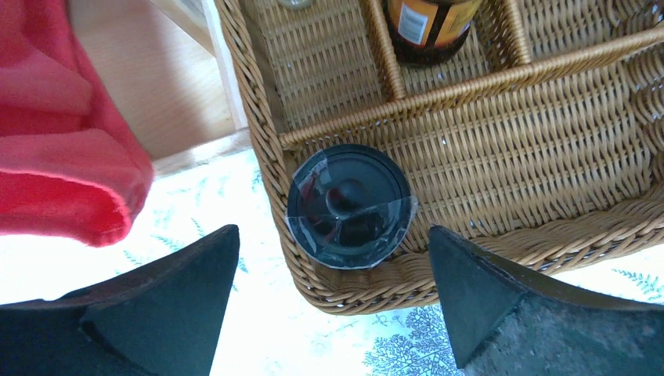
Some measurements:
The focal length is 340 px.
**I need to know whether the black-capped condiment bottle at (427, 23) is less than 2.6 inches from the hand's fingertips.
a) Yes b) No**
b

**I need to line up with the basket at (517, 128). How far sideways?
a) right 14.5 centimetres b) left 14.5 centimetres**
a

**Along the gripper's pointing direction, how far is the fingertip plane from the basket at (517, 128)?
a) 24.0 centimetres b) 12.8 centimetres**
b

